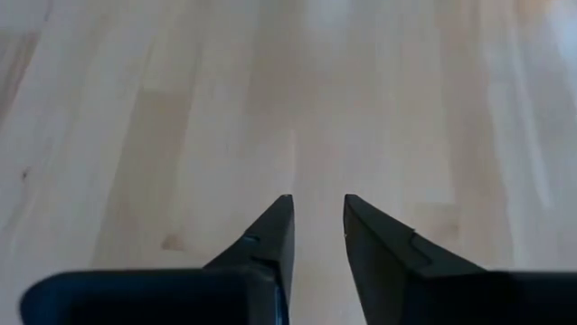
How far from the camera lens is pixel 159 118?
9.54 inches

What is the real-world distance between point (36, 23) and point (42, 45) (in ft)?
0.081

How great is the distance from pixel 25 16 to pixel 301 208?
0.296 m

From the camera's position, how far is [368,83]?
278 millimetres

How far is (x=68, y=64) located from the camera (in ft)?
0.814

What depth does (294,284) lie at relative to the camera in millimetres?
214

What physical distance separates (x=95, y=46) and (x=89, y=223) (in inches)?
6.15

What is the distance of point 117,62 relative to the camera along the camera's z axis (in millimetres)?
254

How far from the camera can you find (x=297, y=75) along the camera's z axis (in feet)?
0.890

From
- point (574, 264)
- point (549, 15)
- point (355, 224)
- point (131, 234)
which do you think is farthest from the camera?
point (549, 15)

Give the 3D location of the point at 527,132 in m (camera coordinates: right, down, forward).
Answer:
(0.232, -0.029, 0.281)

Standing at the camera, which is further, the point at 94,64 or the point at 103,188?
the point at 94,64

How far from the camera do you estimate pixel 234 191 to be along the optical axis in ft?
0.756

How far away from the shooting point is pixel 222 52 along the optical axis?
27.0 cm

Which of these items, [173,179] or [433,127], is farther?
[433,127]

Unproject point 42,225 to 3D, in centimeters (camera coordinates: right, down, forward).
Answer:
(-17.6, 4.5, 20.6)

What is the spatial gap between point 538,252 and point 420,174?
4.55 inches

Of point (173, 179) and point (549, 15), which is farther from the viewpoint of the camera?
point (549, 15)

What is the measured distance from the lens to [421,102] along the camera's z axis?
0.278 metres

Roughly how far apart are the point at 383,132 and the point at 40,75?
0.297m

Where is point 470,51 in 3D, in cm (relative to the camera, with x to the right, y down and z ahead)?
(19.2, -11.7, 30.6)

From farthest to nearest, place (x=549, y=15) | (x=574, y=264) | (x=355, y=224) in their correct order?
(x=549, y=15) > (x=574, y=264) > (x=355, y=224)

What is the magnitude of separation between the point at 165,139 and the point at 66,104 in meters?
0.086
